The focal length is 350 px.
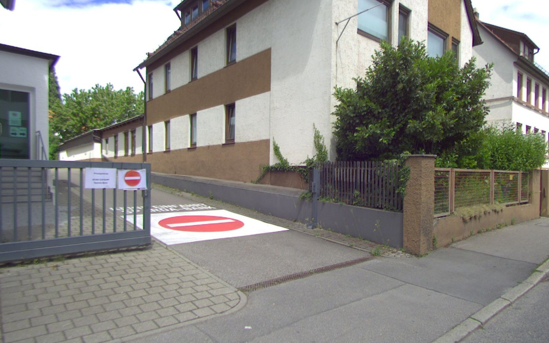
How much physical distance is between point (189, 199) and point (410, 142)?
739cm

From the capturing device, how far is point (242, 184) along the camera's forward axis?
11110 mm

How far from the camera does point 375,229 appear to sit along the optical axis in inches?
272

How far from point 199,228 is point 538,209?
35.3ft

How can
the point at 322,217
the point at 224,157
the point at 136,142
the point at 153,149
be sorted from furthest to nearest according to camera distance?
the point at 136,142 > the point at 153,149 > the point at 224,157 > the point at 322,217

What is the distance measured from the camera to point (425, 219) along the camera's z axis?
20.1ft

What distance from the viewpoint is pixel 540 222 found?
9826mm

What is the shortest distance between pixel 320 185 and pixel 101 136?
80.5 feet

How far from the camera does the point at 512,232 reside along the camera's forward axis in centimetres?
790

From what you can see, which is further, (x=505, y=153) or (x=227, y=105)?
(x=227, y=105)

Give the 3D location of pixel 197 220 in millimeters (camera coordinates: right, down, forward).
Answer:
(-1847, 1139, 8345)

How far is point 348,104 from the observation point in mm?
7913

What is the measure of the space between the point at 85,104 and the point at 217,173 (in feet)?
116

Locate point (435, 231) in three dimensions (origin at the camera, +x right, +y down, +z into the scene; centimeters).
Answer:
(300, 107, 637)

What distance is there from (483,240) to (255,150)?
7.13 m

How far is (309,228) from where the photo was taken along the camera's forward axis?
7.96m

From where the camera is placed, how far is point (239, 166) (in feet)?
40.9

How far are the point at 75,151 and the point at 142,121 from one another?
661 inches

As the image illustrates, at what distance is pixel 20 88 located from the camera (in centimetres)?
1122

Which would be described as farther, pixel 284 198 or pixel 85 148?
pixel 85 148

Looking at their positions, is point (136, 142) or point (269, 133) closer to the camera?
point (269, 133)

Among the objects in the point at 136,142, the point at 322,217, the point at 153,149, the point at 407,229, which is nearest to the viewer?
the point at 407,229

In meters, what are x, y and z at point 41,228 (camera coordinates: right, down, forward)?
(-4.54, 1.06, 6.84)
